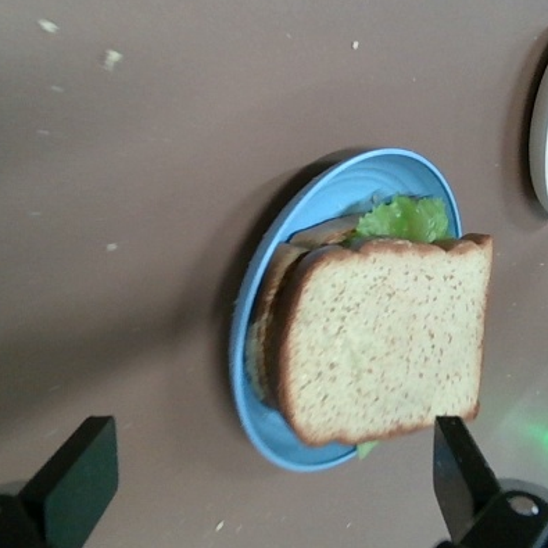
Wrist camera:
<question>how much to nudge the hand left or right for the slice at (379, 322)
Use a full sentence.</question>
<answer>Taken left-right from the claw, the slice at (379, 322) is located 4.8 centimetres right.</answer>
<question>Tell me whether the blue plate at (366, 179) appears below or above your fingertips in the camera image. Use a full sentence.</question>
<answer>The blue plate at (366, 179) appears above the fingertips in the camera image.</answer>
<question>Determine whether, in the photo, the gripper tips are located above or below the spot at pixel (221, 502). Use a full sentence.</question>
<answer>The gripper tips appear above the spot at pixel (221, 502) in the photo.</answer>
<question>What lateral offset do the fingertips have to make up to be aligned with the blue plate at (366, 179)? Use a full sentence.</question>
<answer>The lateral move that lines the hand up with the blue plate at (366, 179) is 4.4 centimetres right.</answer>
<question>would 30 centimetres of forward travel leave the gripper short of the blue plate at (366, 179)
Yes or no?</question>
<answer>No</answer>
